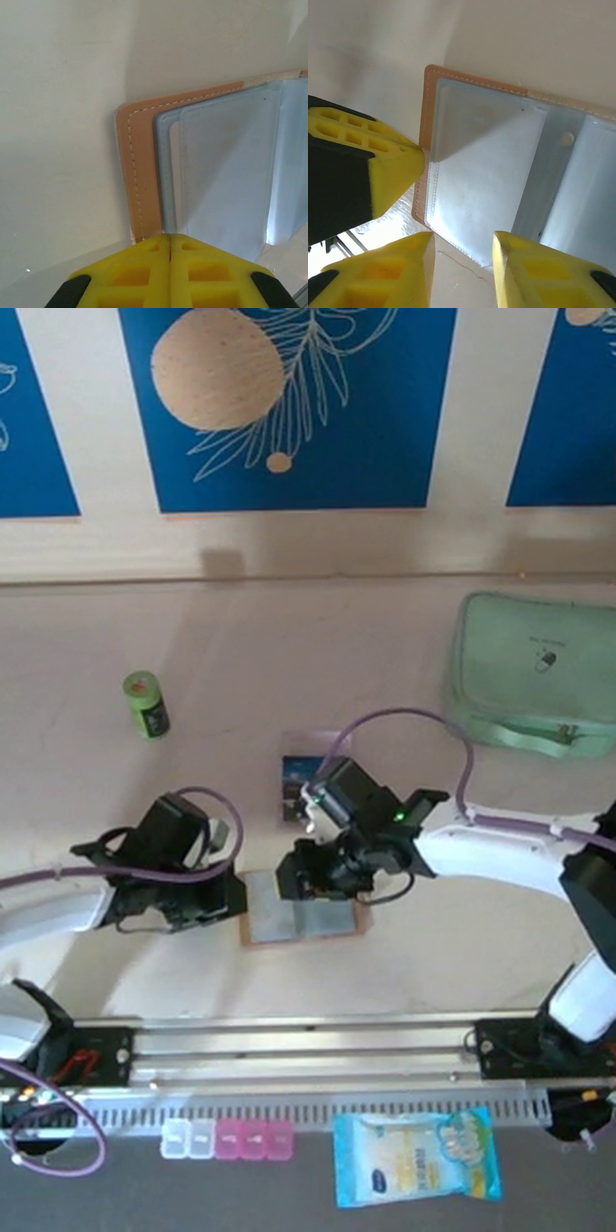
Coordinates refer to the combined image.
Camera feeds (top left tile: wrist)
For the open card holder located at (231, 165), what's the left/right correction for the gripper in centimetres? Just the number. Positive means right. 2.5
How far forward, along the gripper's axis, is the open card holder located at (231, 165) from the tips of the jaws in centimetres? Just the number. 2.3
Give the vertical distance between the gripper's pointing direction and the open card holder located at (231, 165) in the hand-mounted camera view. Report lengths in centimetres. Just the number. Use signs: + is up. 2.2
